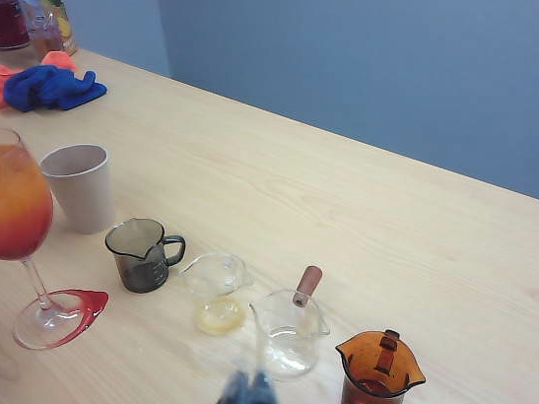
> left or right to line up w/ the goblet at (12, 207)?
left
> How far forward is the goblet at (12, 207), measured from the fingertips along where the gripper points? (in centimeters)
22.9 cm
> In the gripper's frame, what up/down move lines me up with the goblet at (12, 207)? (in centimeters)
10.2 cm down
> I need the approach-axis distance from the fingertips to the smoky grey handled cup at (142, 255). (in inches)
12.1 in
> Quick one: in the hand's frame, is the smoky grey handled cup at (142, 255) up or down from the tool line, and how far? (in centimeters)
20.9 cm down
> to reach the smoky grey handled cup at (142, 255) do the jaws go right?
nope
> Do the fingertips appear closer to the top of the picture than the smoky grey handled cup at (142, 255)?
nope
